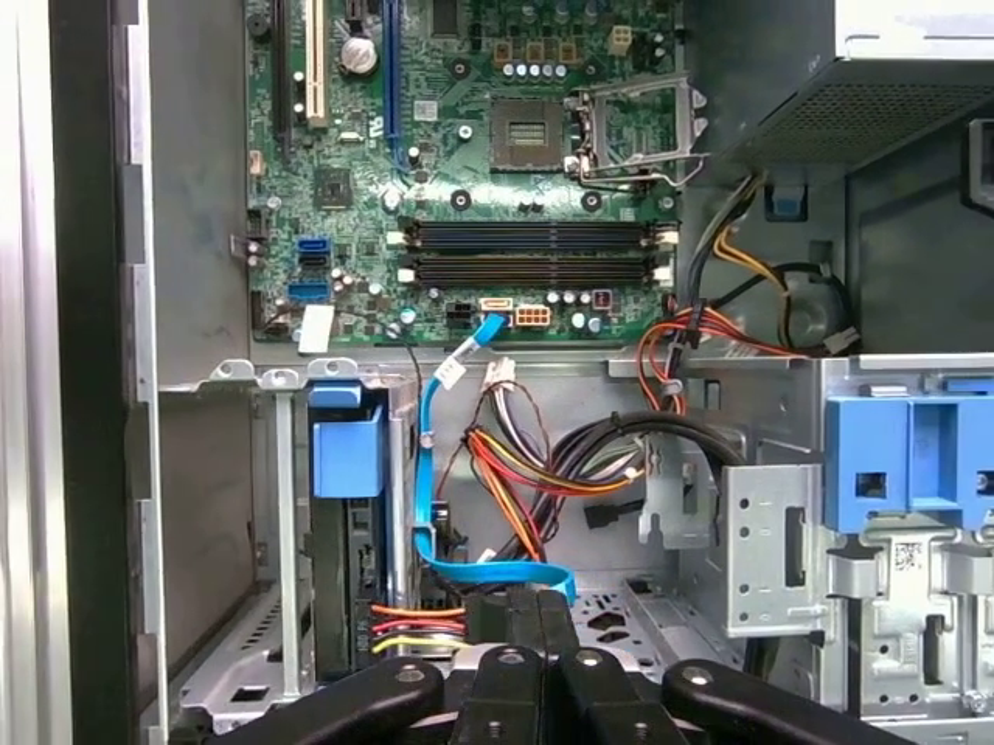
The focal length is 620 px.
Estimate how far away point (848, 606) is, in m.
0.218
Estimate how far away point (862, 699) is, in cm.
21.9
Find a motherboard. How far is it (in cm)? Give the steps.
Location: (463, 159)
Edges: (249, 173), (687, 173)
Apparent size = 687 - 249 = 438 px
Physical size: about 24.3 cm
Depth = focal length * physical size / apparent size = 620 * 24.3 / 438 = 34.4 cm
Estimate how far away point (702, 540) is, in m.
0.319
